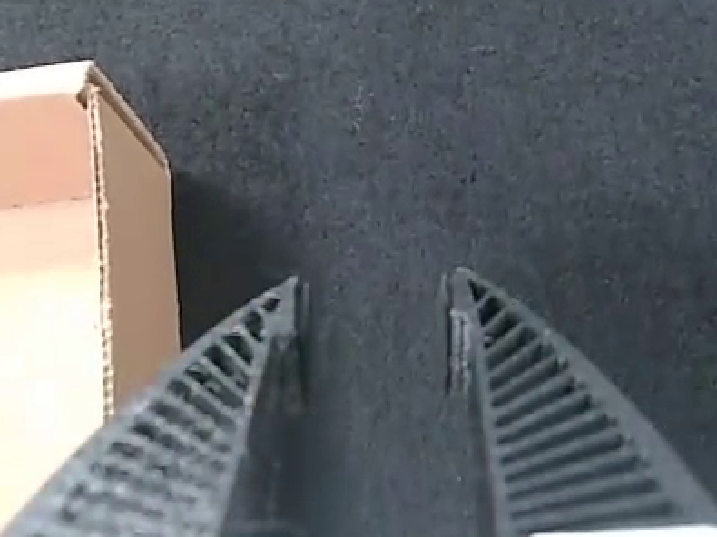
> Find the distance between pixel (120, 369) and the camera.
It's 15.3 cm away.
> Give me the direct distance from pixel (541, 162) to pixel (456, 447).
Roughly 7.3 cm.
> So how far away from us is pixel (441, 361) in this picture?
I'd estimate 19.5 cm.
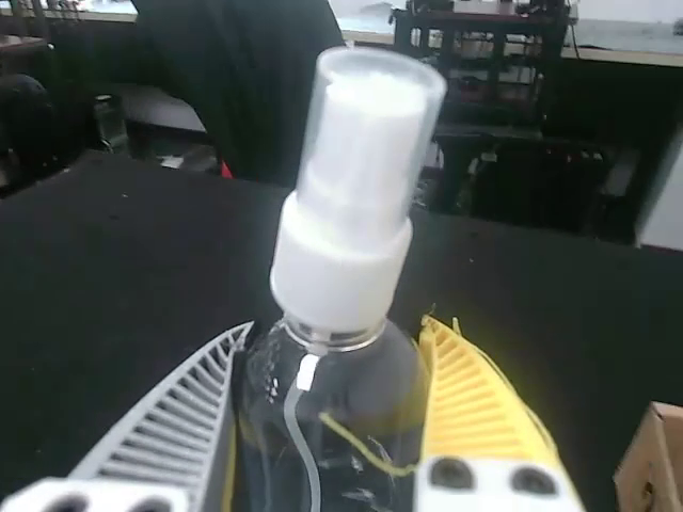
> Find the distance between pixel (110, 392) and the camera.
It's 28.5 cm away.
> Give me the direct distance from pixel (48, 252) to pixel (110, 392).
Roughly 19.2 cm.
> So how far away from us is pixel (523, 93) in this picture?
I'd estimate 132.6 cm.
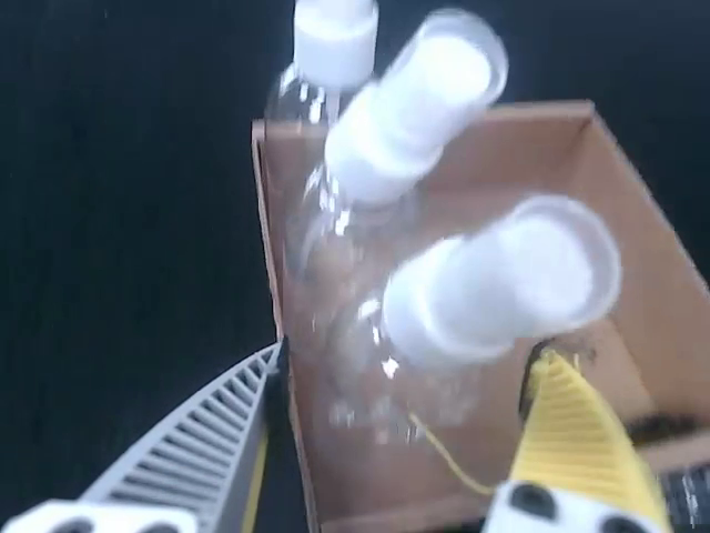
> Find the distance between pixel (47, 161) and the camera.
It's 26.4 cm away.
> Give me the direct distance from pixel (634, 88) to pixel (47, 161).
Roughly 37.4 cm.
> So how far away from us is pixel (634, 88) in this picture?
I'd estimate 35.2 cm.
